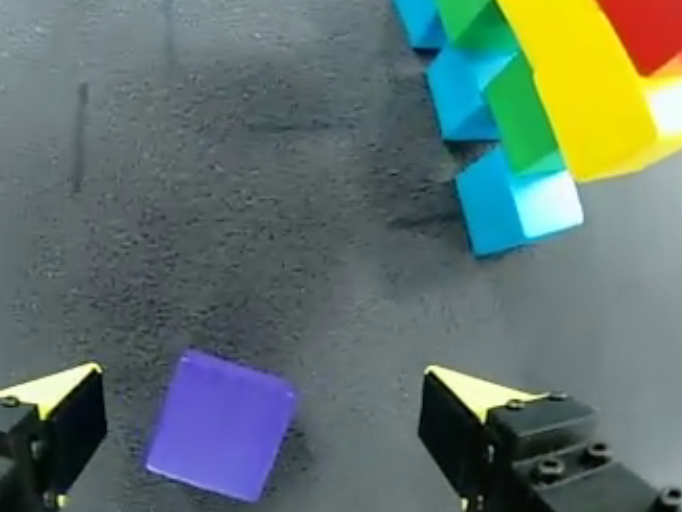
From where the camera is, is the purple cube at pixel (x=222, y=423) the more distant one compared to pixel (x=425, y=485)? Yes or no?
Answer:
no
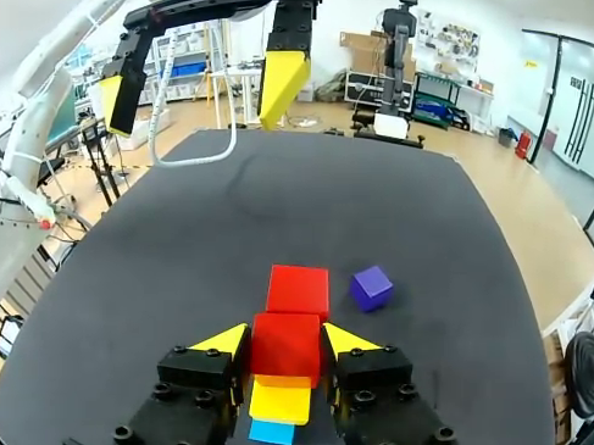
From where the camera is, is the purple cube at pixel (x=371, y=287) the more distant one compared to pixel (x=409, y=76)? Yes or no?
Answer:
no
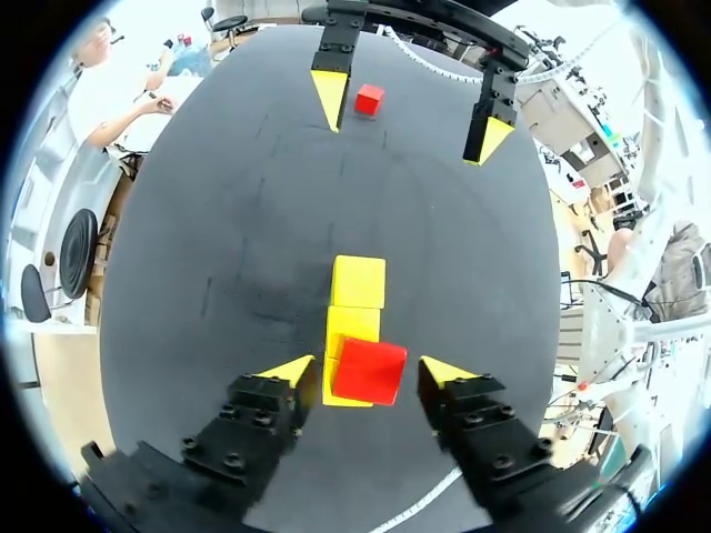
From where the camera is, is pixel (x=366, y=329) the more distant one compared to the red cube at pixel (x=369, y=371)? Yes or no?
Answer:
yes
